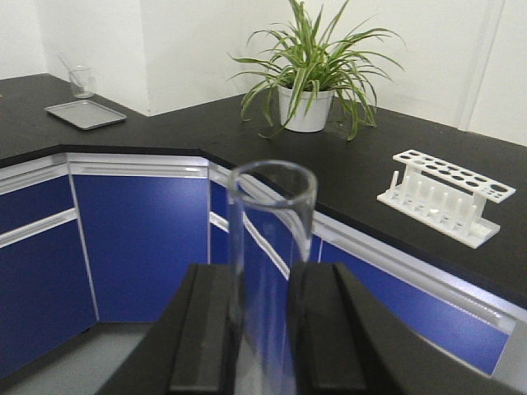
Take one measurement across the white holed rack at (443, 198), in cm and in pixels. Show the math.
Real span ~ 13.5 cm
Opposite edges: (432, 226), (457, 166)
Span in pixels = sqrt((457 - 432)**2 + (226 - 166)**2) = 65 px
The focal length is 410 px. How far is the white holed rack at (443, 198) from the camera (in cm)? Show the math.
Depth = focal length * real span / span in pixels = 410 * 13.5 / 65 = 85.2 cm
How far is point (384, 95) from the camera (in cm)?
147.2
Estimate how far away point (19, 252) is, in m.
1.106
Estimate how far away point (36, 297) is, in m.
1.189
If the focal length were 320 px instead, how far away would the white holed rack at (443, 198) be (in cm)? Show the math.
Depth = focal length * real span / span in pixels = 320 * 13.5 / 65 = 66.5 cm
